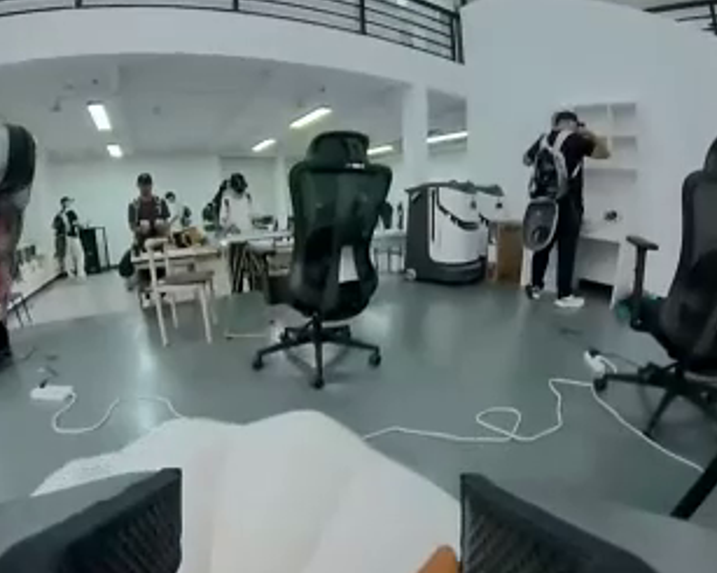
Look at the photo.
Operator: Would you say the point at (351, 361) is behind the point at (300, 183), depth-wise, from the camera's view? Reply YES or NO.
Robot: YES
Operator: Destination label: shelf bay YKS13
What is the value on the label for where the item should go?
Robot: The label's value is YKS13.
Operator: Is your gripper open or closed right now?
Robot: My gripper is open, with its two jaws wide apart.
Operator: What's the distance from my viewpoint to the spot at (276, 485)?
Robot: approx. 1.5 feet
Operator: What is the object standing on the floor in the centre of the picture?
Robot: A black office chair
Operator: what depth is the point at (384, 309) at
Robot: approx. 9.5 feet
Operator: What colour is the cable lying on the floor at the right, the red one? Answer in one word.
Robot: White
